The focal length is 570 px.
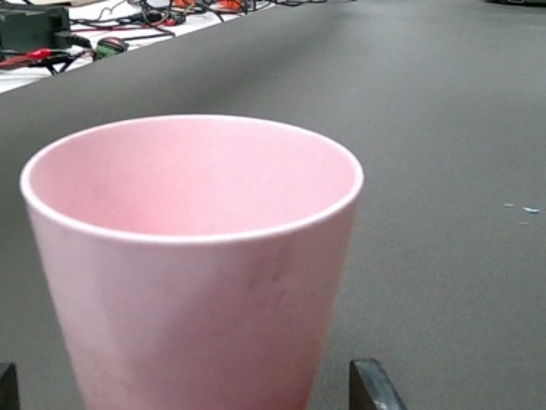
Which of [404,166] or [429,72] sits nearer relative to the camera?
[404,166]

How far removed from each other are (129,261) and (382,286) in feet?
0.521

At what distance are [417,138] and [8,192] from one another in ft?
0.916

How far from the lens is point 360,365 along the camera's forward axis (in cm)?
14.8

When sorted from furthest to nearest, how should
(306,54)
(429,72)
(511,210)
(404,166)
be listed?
(306,54)
(429,72)
(404,166)
(511,210)

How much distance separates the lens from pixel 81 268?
103 mm

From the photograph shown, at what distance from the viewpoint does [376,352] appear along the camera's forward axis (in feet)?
0.658

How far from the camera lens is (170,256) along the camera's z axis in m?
0.097

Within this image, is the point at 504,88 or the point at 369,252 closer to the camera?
the point at 369,252

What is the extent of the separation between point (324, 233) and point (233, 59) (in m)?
0.586

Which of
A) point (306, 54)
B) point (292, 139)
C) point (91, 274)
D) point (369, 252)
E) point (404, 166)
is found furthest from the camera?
point (306, 54)

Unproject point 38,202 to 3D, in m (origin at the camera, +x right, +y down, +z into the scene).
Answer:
(-0.045, 0.000, 0.106)

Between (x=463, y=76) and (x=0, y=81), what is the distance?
19.18 inches

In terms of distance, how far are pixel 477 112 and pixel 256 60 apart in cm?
27.0

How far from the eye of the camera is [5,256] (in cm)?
24.3

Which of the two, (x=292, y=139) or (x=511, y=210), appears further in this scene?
(x=511, y=210)

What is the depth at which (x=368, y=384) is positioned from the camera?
139mm

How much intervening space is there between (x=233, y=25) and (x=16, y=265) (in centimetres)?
76.3

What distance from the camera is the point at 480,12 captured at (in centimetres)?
121.7

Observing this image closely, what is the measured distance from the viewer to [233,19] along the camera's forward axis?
1.007 meters

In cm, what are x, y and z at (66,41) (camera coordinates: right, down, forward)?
(-25.0, -19.8, 66.2)

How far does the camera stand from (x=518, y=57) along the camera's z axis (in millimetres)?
729

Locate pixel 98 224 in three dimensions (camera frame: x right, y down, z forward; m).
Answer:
(-0.045, 0.005, 0.143)
